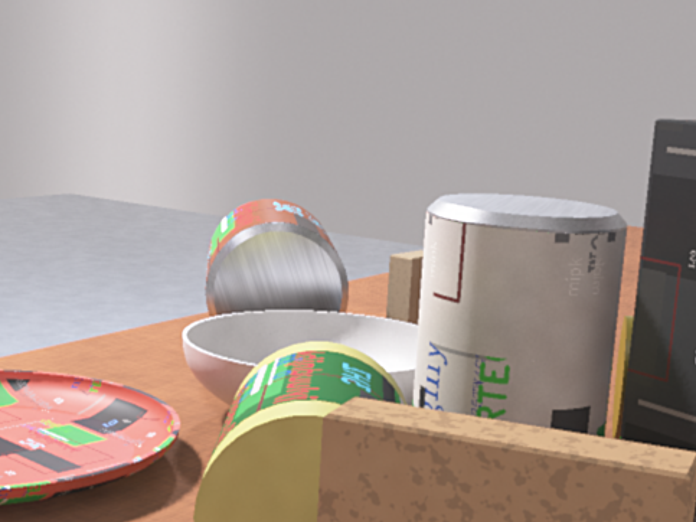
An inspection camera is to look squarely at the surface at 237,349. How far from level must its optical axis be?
36 degrees

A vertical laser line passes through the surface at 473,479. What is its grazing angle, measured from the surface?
0 degrees

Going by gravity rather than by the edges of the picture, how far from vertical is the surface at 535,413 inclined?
0 degrees

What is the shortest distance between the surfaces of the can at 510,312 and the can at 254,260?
15.3 cm

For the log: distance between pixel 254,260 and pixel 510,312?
23.5 cm

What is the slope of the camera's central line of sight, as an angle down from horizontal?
9 degrees

